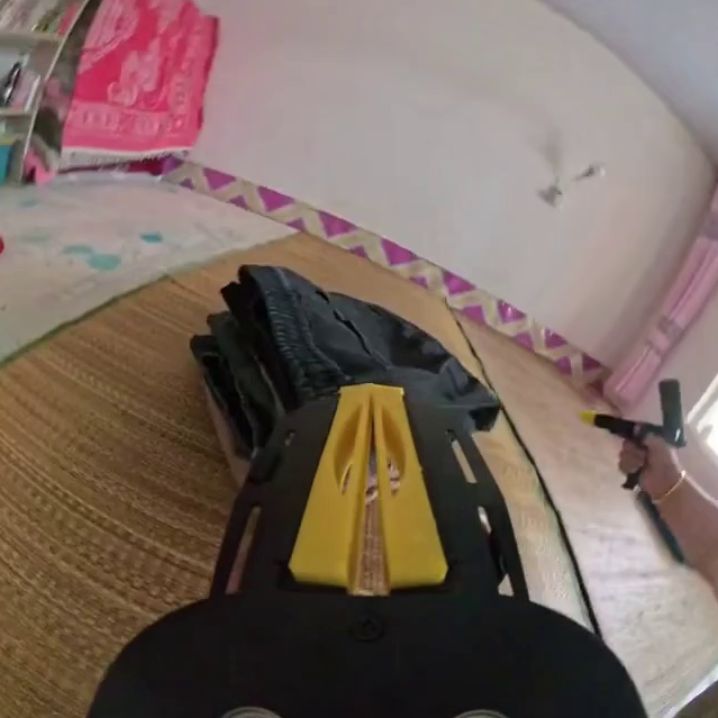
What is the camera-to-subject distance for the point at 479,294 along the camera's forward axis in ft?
7.35

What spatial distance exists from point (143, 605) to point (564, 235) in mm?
2735

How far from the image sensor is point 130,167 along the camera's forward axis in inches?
58.37

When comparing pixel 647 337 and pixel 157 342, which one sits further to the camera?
pixel 647 337

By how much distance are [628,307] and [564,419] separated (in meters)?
1.67

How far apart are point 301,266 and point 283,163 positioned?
1.02m

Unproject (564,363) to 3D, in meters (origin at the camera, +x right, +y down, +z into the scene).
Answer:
(1.788, 0.009, 2.419)

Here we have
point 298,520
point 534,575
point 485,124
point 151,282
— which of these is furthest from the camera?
point 485,124

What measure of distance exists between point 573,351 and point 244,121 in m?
3.09

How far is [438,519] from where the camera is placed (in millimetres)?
70

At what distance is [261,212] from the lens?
2.03 meters

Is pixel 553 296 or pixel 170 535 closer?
pixel 170 535

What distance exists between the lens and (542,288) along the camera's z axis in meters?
2.16

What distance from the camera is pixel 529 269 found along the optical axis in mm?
2107

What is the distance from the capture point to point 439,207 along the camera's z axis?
1.97 meters

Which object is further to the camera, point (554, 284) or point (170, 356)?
point (554, 284)

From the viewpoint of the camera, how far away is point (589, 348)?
2.34 metres

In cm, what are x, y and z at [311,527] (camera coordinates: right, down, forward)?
(-1.2, 4.0, 6.9)

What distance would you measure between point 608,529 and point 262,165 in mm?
2625

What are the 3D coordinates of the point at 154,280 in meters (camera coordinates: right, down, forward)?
(-0.602, -0.241, 0.818)

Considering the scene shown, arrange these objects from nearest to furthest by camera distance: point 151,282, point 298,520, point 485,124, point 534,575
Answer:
point 298,520 → point 534,575 → point 151,282 → point 485,124

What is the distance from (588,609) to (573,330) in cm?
240.2

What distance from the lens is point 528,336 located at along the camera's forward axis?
235.3cm
